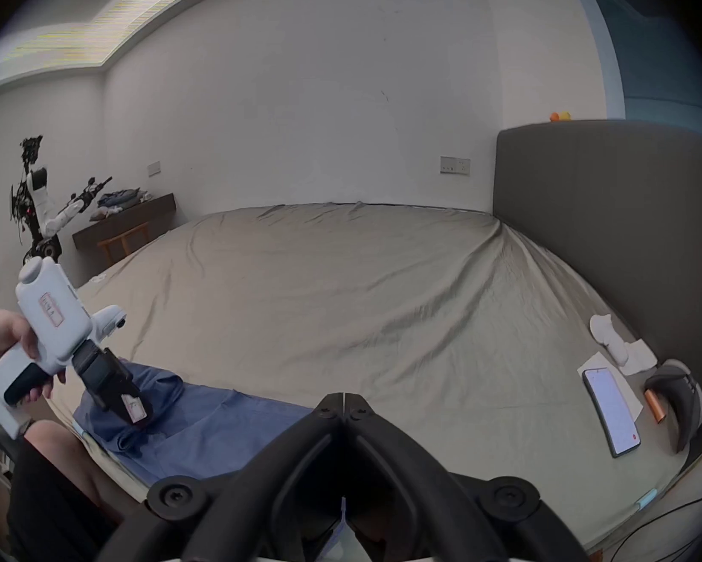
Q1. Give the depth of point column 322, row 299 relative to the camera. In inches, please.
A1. 19.3

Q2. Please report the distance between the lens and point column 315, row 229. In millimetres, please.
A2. 942

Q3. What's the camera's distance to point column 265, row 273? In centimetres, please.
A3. 61.6

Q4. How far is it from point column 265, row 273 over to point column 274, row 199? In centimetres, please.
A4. 101.8

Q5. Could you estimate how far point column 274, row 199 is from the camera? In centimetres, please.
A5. 146.1

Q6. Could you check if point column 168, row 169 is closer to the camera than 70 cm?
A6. no

